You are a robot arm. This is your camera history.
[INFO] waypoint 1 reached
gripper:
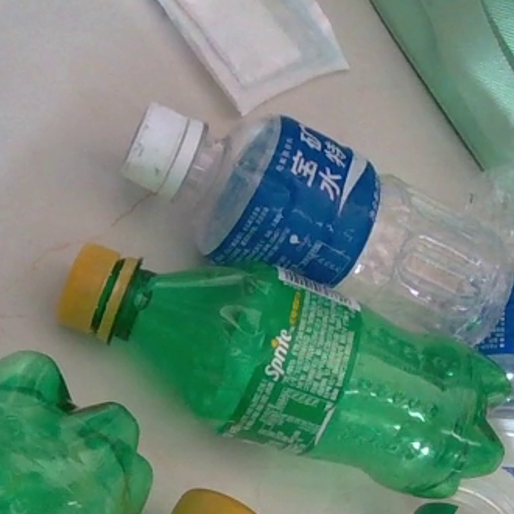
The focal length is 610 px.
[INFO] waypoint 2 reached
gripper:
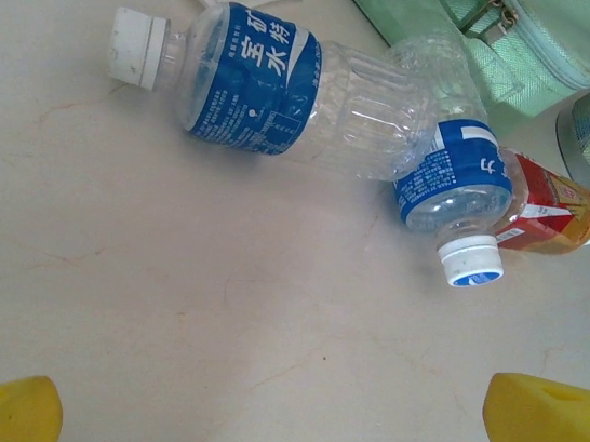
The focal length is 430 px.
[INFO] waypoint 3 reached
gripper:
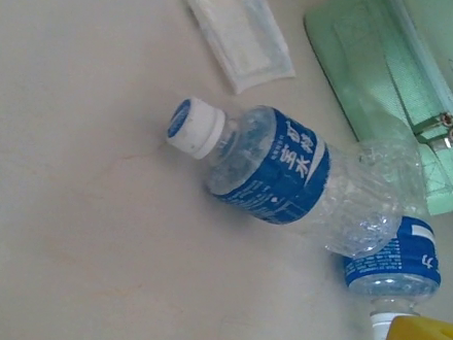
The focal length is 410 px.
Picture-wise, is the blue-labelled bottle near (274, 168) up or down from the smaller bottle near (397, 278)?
up
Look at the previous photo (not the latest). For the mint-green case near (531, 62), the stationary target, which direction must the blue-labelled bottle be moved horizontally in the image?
right
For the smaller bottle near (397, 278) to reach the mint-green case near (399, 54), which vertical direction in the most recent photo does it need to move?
up
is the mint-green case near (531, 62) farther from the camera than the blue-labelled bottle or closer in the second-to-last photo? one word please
farther
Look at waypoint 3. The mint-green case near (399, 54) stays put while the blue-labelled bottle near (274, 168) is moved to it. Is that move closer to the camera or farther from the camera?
farther
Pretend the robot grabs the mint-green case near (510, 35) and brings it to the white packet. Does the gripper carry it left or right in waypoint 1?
left
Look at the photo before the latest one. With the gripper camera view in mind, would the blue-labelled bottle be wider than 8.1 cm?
no
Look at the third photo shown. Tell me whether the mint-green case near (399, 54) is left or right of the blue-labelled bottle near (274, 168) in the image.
right
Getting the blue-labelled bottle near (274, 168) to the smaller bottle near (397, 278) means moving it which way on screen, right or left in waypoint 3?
right
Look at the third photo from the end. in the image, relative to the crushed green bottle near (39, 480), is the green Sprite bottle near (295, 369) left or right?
right
